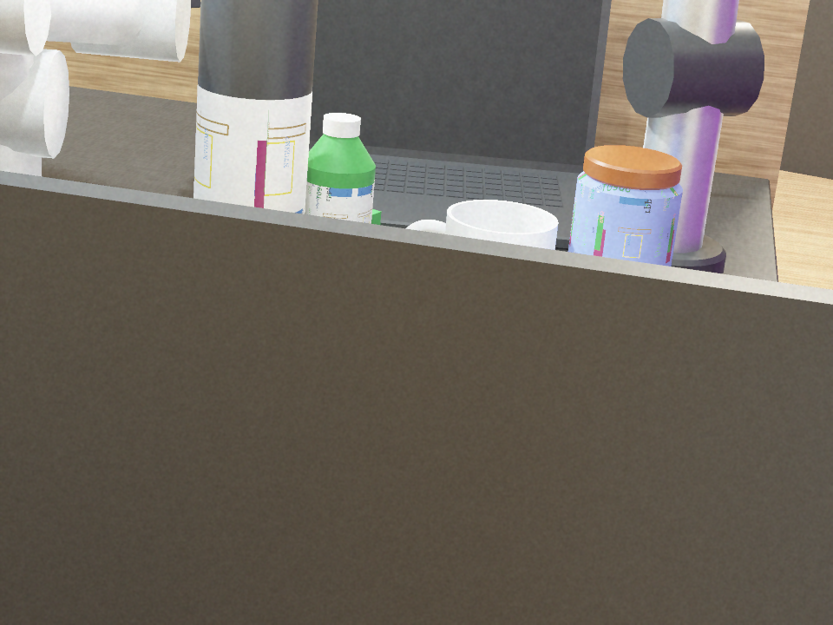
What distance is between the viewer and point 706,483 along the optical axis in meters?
0.686

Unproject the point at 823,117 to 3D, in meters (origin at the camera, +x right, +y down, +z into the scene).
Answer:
(1.197, -0.573, 4.464)

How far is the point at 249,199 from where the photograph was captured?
1.158 meters

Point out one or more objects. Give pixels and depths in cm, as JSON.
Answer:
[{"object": "laptop", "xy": [465, 98], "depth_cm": 154.7}]

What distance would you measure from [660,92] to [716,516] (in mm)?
585

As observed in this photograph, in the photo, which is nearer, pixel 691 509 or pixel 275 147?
pixel 691 509

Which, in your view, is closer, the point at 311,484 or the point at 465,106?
the point at 311,484

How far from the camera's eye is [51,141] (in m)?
1.056

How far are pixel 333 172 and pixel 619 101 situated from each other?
566 mm

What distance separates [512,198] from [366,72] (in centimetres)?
21.5

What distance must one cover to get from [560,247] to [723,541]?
684 millimetres

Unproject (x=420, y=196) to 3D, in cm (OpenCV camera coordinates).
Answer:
(0.4, -10.9, 143.6)

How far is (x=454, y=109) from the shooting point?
5.085ft

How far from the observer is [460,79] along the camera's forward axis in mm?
1542

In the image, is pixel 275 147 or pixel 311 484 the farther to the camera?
pixel 275 147

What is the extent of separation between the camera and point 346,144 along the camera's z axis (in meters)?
1.218

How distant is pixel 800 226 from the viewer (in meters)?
4.022

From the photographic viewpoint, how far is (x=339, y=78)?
5.066 feet
